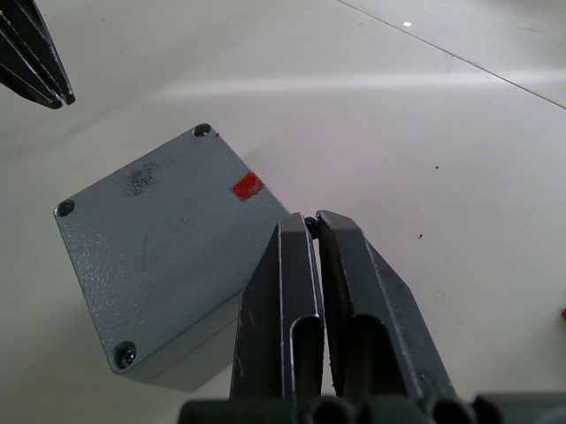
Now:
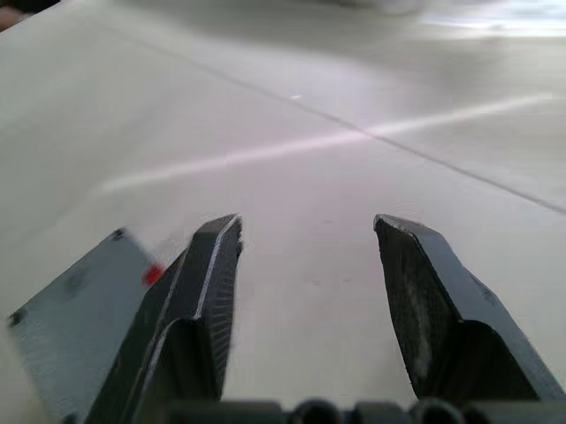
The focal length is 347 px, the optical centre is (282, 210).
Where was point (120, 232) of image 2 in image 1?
[204, 128]
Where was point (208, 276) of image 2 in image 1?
on the gripper
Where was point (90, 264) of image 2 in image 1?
[165, 159]
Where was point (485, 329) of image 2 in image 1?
on the gripper
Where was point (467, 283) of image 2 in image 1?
on the gripper
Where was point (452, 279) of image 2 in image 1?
on the gripper
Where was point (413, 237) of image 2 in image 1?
on the gripper
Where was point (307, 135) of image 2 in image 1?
[419, 69]
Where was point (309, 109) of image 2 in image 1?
[423, 40]
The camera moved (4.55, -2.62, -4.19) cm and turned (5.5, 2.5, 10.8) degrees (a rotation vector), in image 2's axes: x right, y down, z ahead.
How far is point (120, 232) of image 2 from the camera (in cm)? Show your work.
In image 1: (204, 128)
Lens distortion: small
With the camera's turn undone = (204, 128) rotated by (-5.5, -2.5, -10.8) degrees = (178, 179)
Parallax in x = 178 - 120 = 58 px
Pixels from centre = 178 - 282 = -104 px
Depth = (focal length * move right - pixels from centre * move ahead) / parallax = (347 * 4.55 - (-104) * (-4.19)) / 58 = (1578.85 - 435.76) / 58 = 1143.09 / 58 = 19.7 cm
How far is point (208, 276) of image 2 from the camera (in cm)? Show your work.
In image 1: it moves with the camera, so can't triangulate
Depth: about 6.6 cm
